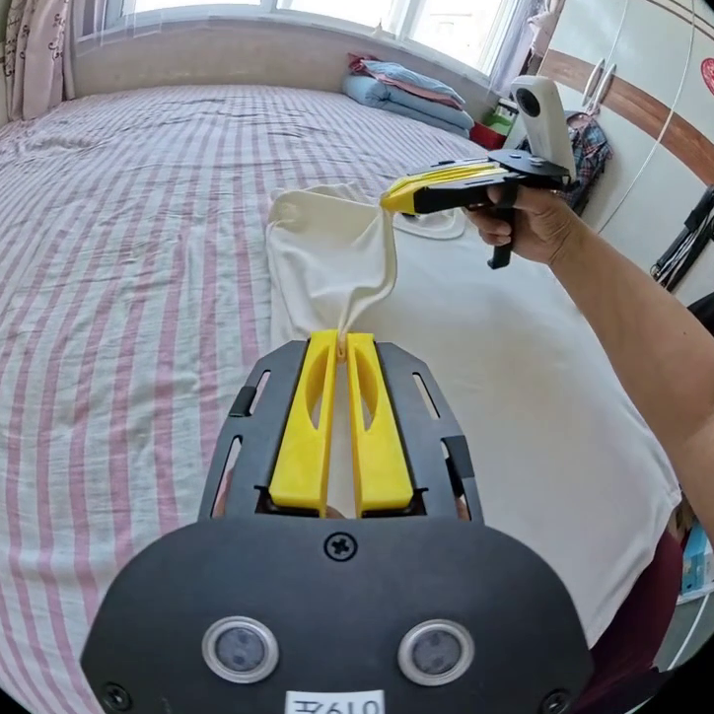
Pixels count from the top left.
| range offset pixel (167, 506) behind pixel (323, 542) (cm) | 13.6 |
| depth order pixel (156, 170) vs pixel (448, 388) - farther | pixel (156, 170) |
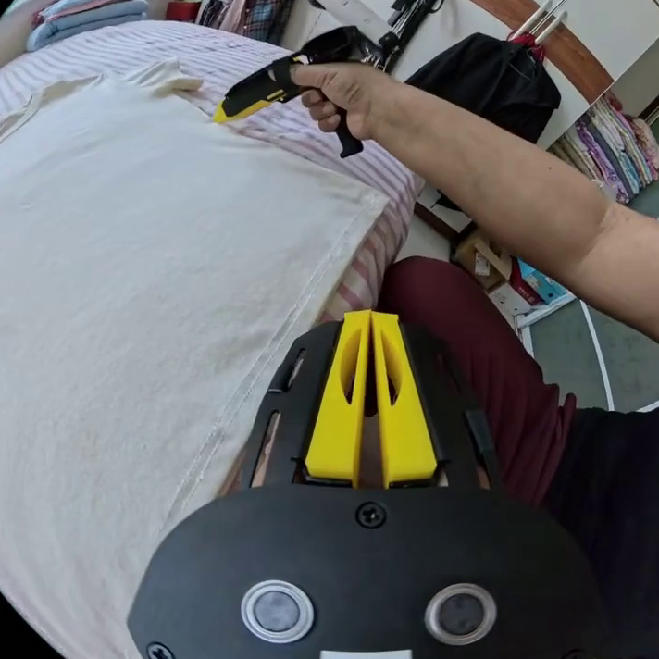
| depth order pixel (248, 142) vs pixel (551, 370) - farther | pixel (551, 370) |
